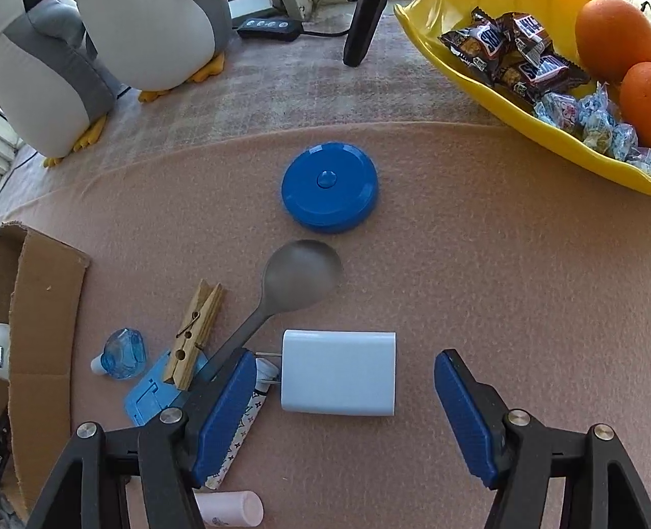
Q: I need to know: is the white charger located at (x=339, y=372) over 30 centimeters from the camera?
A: No
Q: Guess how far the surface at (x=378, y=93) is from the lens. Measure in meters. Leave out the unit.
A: 0.183
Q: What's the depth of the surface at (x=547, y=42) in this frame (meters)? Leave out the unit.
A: 0.130
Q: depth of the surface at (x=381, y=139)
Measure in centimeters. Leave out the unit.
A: 16.9
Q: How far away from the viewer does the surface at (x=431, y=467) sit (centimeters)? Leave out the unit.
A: 11.7
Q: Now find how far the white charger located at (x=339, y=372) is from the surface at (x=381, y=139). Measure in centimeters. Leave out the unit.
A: 12.8
